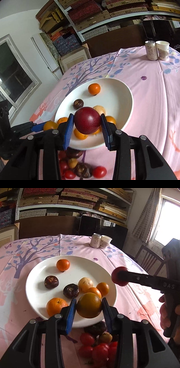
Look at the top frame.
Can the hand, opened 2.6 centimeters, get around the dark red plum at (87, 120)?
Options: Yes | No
No
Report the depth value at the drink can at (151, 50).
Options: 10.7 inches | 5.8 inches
10.7 inches
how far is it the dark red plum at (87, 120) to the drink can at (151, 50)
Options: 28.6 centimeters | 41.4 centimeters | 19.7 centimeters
41.4 centimeters
